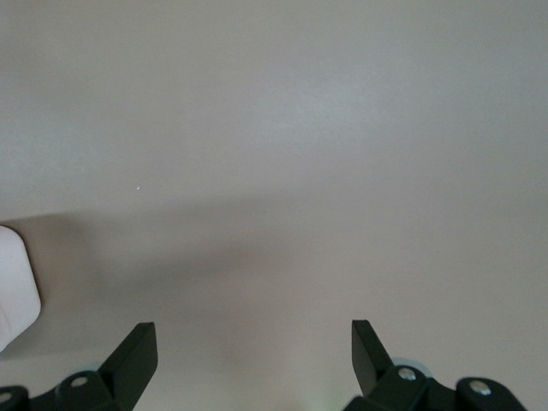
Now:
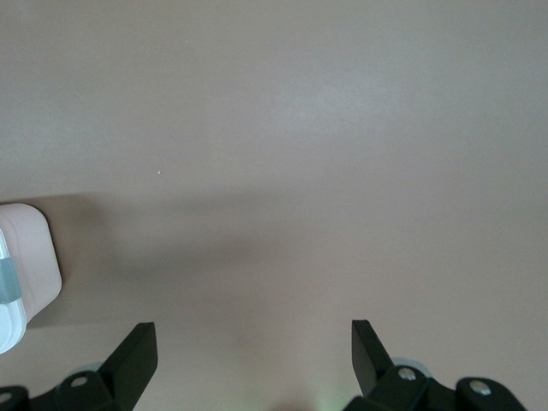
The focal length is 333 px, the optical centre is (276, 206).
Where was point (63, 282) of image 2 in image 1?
[42, 306]
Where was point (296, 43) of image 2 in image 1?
[272, 53]
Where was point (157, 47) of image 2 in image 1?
[132, 62]
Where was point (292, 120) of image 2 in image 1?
[272, 130]
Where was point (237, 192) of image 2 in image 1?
[219, 205]
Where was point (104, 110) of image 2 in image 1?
[80, 126]
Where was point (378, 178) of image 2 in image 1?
[361, 186]
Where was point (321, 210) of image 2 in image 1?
[305, 220]
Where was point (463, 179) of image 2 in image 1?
[447, 184]
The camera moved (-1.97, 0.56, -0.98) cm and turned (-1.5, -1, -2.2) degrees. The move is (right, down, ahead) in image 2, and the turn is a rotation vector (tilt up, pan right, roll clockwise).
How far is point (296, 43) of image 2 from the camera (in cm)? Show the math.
Same point in image 1: (272, 53)
Lens distortion: small
With the camera's turn undone = (272, 53) rotated by (1.5, 1, 2.2) degrees = (284, 42)
Parallax in x = 284 - 296 = -12 px
Pixels from centre = 284 - 276 = 8 px
Depth = (focal length * move right - pixels from centre * move ahead) / parallax = (333 * (-1.97) - 8 * (-0.98)) / (-12) = (-656.01 - (-7.84)) / (-12) = -648.17 / (-12) = 54.0 cm
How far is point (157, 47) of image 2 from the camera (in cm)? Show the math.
Same point in image 1: (132, 62)
Lens distortion: small
With the camera's turn undone = (132, 62) rotated by (1.5, 1, 2.2) degrees = (143, 47)
Parallax in x = 143 - 157 = -14 px
Pixels from centre = 143 - 276 = -133 px
Depth = (focal length * move right - pixels from centre * move ahead) / parallax = (333 * (-1.97) - (-133) * (-0.98)) / (-14) = (-656.01 - 130.34) / (-14) = -786.35 / (-14) = 56.2 cm
